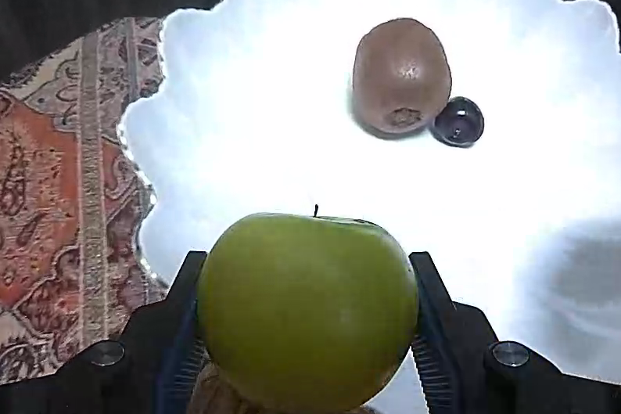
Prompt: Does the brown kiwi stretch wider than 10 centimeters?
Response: no

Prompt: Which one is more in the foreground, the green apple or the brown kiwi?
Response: green apple

